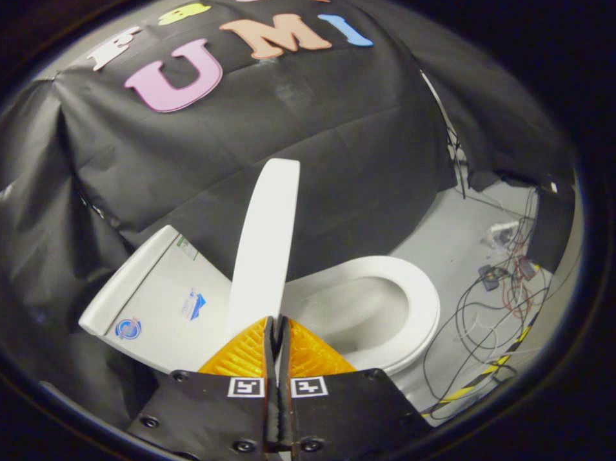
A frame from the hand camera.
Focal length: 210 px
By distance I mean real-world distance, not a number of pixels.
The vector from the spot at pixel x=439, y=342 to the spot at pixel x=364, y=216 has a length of 22.4 in.
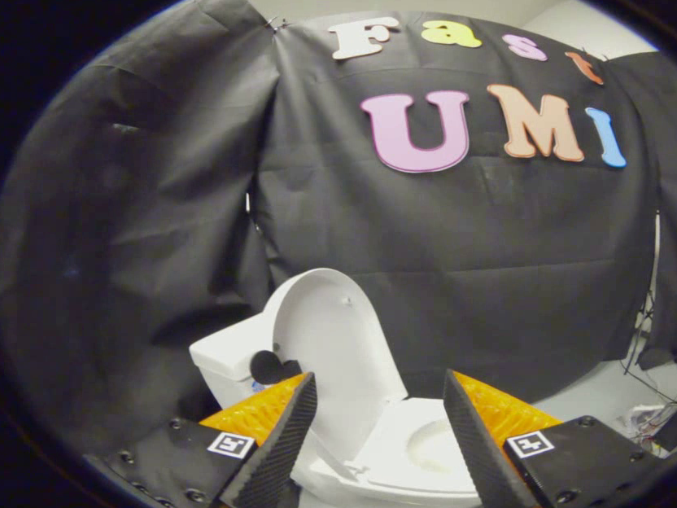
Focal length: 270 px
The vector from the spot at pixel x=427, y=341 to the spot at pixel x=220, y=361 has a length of 23.8 in.
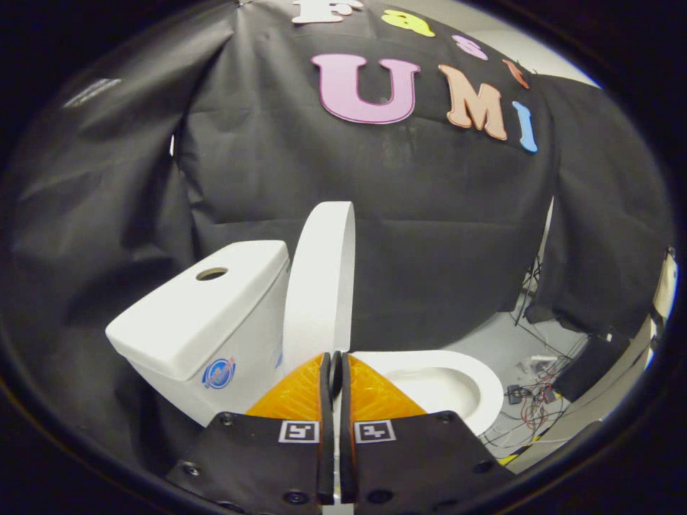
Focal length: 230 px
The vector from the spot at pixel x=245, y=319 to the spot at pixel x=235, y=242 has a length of 15.4 in.
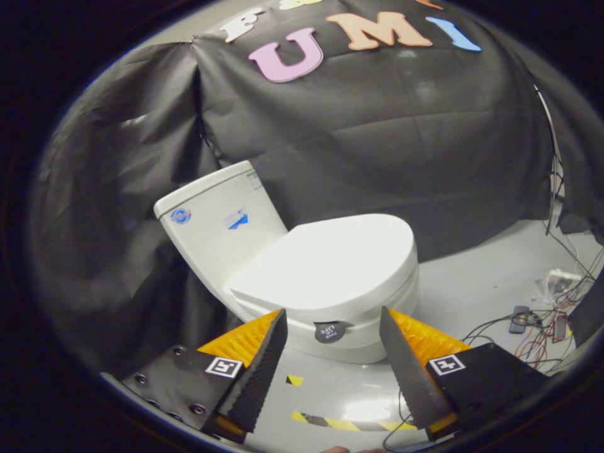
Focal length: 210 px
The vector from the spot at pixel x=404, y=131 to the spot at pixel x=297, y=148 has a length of 15.4 in.
